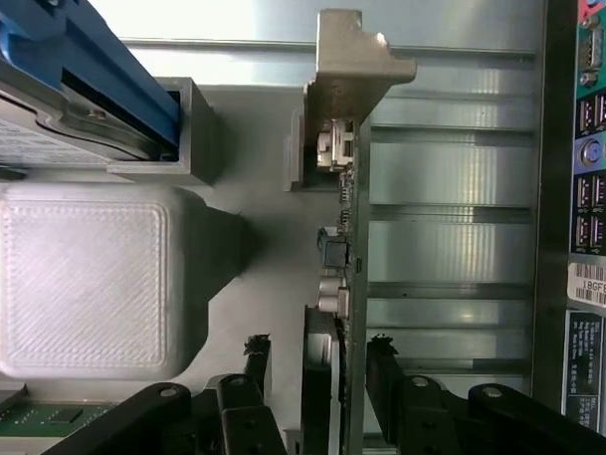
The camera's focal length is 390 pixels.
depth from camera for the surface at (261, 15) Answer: 19.9 centimetres.
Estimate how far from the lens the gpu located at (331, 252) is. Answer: 13.1 centimetres.
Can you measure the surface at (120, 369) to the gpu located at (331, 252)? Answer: 8.6 centimetres.
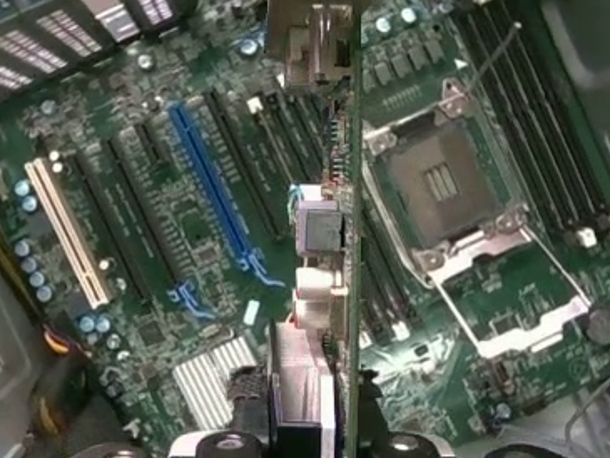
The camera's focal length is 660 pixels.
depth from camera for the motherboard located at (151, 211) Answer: 35.8 centimetres.
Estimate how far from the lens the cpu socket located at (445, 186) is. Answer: 37.2 centimetres.
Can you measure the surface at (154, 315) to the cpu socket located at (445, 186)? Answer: 17.7 centimetres.
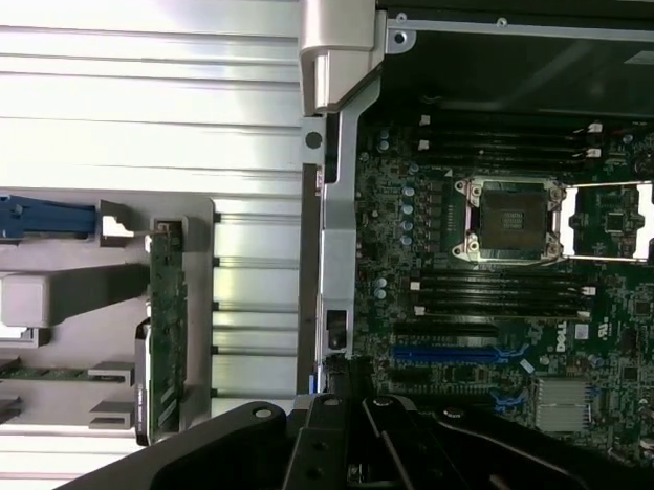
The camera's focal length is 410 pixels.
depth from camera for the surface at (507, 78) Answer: 28.2 centimetres.
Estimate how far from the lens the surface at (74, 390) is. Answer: 36.1 centimetres.
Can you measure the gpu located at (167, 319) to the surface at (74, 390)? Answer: 13.9 centimetres.
